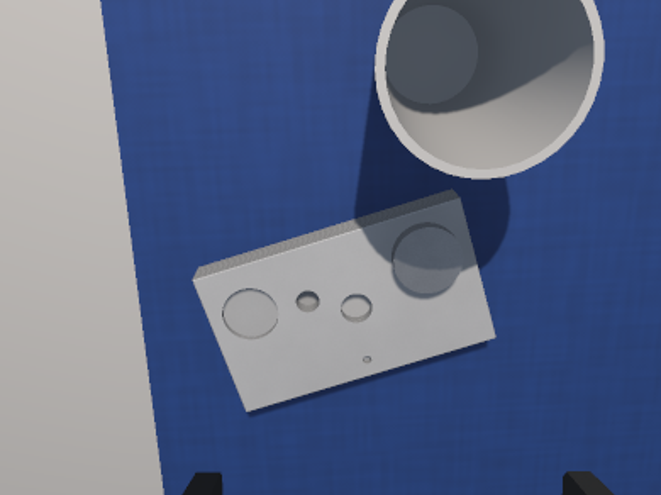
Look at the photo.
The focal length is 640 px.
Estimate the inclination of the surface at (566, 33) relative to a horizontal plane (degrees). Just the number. 84
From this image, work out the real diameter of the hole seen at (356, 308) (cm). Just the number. 1.5
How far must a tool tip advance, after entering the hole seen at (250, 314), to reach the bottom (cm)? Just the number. 0.4
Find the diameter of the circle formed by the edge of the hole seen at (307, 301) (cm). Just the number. 1.1
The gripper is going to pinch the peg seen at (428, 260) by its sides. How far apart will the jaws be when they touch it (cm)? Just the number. 3.2
